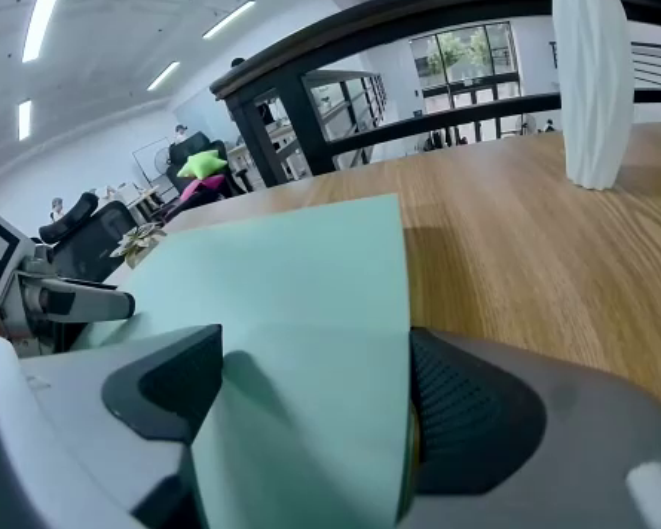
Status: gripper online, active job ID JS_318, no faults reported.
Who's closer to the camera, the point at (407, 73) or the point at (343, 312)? The point at (343, 312).
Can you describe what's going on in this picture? A gripper with dark, textured finger pads is at a pale green sheet by a wooden tabletop, with a white ribbed object standing nearby. Behind a black railing is a bright, office-like room with chairs, desks and large windows. A bright green cushion sits on one of the chairs.
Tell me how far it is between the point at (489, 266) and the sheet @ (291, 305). Around 0.13 meters.
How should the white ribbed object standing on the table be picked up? Grip it gently around its sides and keep it upright, in case it is fragile.
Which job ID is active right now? JS_318
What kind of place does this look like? It looks like a bright indoor office or workspace with ceiling strip lights and office chairs.
